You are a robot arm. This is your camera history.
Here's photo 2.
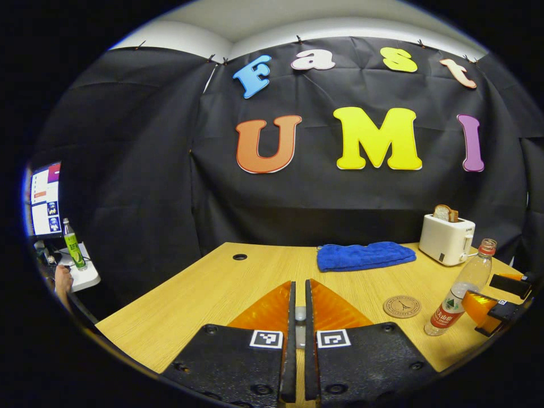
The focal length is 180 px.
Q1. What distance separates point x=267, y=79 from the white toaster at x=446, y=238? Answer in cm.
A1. 111.7

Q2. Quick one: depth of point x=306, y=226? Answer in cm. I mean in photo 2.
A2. 67.6

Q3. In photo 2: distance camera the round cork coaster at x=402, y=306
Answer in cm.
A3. 24.2

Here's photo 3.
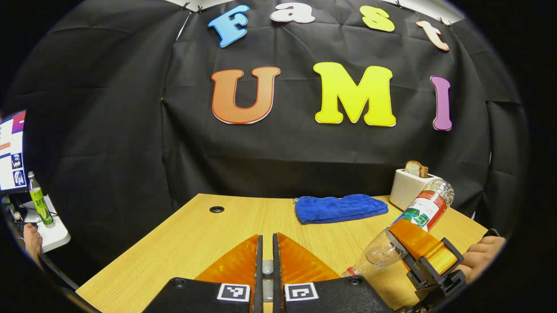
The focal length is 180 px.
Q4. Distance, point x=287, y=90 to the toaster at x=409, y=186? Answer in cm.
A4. 62.3

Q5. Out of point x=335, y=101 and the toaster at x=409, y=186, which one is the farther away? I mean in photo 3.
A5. point x=335, y=101

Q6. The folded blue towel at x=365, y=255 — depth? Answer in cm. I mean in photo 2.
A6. 49.2

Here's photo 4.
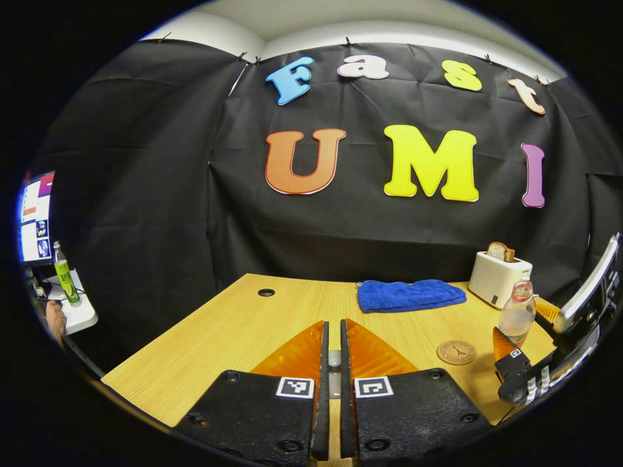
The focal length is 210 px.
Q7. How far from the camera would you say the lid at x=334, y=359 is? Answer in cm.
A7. 9.1

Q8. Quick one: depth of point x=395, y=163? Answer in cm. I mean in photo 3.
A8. 62.9

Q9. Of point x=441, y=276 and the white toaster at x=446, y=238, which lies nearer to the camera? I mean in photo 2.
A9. point x=441, y=276

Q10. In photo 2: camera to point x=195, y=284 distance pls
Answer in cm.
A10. 41.6

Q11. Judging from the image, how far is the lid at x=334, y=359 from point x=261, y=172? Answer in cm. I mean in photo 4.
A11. 76.9

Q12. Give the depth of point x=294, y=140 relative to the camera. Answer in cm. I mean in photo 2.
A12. 68.8

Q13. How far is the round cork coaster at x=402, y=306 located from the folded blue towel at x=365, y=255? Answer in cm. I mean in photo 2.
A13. 25.9

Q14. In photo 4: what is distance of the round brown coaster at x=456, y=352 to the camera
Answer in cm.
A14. 26.0

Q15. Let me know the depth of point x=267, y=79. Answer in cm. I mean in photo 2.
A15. 75.4

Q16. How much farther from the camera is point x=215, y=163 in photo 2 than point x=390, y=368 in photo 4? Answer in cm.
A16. 73.1

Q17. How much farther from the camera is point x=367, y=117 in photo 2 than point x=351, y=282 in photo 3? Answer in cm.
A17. 50.3

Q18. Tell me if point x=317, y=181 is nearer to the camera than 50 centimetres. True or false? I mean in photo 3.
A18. False.

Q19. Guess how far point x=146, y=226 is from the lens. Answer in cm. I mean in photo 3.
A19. 61.0

